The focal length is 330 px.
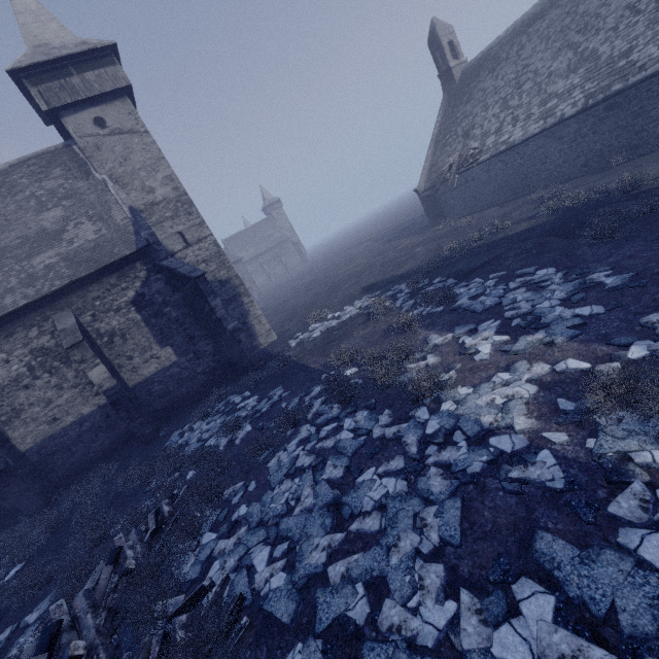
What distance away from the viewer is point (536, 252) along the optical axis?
10.5 meters

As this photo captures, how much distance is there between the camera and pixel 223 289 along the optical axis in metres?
17.6

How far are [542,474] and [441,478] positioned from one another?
124 centimetres

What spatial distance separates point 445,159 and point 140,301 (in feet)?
72.3

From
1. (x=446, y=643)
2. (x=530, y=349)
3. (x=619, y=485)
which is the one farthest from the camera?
(x=530, y=349)

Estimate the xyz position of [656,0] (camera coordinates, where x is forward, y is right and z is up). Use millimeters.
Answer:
(13289, 13185, 13268)

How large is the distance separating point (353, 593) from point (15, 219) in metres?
18.4

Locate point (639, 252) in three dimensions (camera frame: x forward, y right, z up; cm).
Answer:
(738, 696, 172)

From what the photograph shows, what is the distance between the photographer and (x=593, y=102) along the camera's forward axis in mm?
14625

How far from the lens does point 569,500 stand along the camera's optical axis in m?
3.58

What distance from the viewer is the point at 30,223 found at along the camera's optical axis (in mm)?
13820

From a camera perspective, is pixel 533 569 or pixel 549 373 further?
pixel 549 373

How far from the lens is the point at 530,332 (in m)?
6.80

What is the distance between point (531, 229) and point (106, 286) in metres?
17.2

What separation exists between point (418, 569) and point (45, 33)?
2339cm

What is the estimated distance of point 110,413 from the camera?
1380 centimetres

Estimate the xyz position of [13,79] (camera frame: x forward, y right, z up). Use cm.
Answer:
(1363, -1306, 1033)

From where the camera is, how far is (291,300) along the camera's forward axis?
30.6 metres

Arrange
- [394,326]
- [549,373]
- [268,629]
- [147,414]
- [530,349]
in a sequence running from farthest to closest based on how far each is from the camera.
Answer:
[147,414], [394,326], [530,349], [549,373], [268,629]

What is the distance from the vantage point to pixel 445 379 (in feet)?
21.9

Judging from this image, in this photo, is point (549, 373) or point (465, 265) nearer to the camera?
point (549, 373)

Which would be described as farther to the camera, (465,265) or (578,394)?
(465,265)

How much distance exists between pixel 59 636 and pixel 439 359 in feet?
27.0
